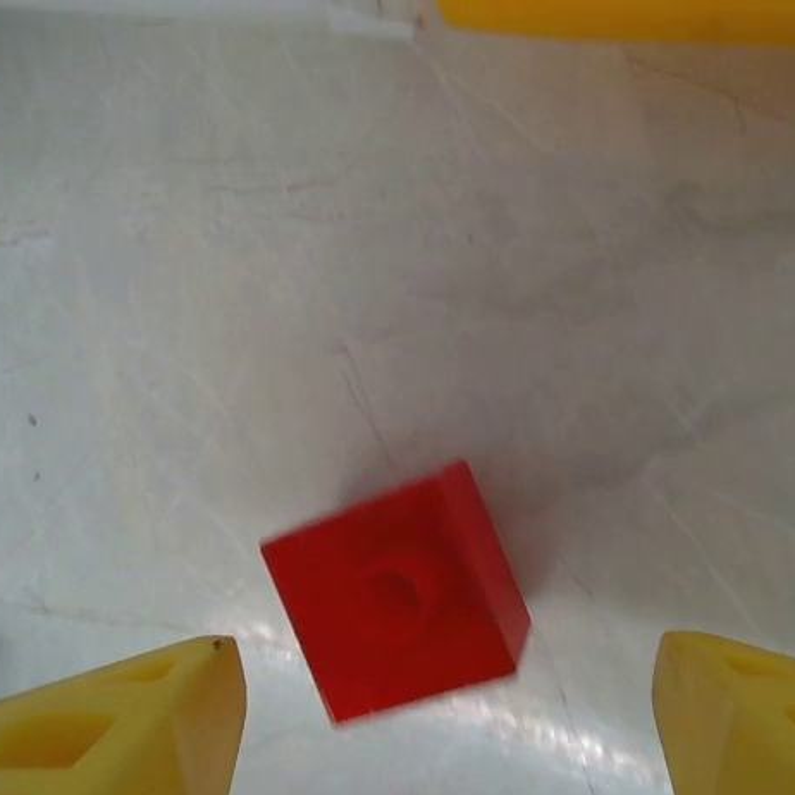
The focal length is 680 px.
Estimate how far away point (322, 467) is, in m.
0.128
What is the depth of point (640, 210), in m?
0.109
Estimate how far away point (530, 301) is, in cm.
11.5
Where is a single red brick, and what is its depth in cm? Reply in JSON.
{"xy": [398, 591], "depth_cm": 10.2}
